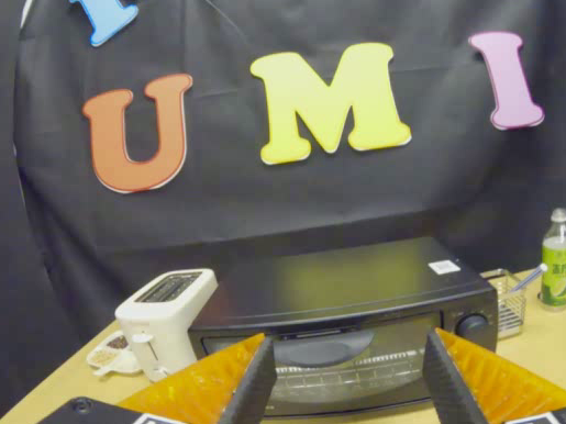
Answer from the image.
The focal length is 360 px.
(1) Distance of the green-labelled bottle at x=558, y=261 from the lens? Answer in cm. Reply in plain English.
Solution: From the viewpoint of this photo, the green-labelled bottle at x=558, y=261 is 43 centimeters away.
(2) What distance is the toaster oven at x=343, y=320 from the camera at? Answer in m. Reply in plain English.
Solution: From the viewpoint of this photo, the toaster oven at x=343, y=320 is 0.32 meters away.
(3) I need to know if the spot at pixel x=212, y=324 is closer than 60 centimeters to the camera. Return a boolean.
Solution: True
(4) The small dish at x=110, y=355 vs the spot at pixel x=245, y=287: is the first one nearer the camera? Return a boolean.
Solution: False
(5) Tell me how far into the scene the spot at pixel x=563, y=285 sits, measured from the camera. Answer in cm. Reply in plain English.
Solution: The range from the camera to the spot at pixel x=563, y=285 is 44 centimeters.
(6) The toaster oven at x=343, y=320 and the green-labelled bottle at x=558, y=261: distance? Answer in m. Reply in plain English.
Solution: The Euclidean distance from the toaster oven at x=343, y=320 to the green-labelled bottle at x=558, y=261 measures 0.38 meters.
